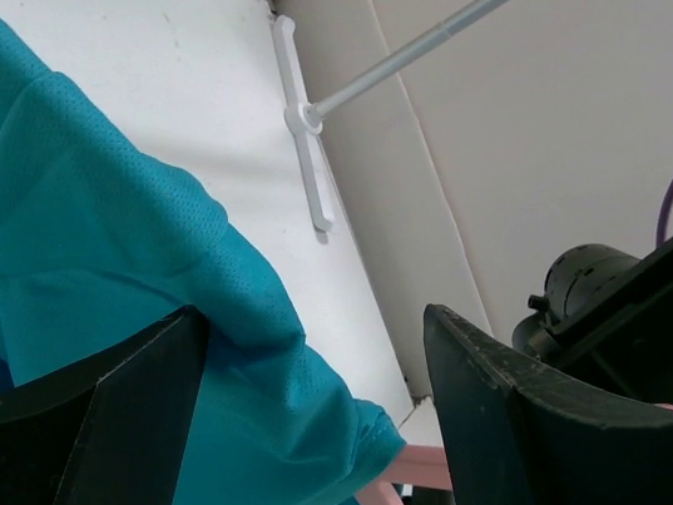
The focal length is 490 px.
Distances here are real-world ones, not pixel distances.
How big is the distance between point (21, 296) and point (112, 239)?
0.159 ft

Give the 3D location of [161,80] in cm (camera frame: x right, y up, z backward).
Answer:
(-18.8, 18.3, -52.2)

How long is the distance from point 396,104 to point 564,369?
0.66 metres

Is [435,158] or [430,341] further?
[435,158]

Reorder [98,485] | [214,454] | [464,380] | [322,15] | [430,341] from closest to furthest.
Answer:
1. [98,485]
2. [464,380]
3. [430,341]
4. [214,454]
5. [322,15]

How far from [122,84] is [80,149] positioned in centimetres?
40.2

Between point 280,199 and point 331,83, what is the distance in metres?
0.30

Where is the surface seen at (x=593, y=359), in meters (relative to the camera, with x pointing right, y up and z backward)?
(0.102, -0.042, -0.193)

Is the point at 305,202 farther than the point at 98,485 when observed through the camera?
Yes

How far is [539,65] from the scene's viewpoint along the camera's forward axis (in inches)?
26.95

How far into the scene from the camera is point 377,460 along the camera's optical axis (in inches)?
6.77

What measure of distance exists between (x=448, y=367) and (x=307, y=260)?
1.750 ft

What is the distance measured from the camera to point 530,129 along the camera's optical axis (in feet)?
2.29

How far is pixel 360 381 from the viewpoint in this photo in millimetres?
656

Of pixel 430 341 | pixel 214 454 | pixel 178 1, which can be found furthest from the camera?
pixel 178 1

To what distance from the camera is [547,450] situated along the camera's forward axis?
0.06 m

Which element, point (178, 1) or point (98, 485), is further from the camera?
point (178, 1)

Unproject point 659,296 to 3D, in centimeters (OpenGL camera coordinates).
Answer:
(12.4, -1.7, -18.6)

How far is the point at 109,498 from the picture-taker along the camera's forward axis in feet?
0.27

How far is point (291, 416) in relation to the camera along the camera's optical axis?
145 mm

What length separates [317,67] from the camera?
0.84m

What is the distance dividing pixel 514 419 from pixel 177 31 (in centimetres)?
61.4

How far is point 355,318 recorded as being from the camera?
701mm
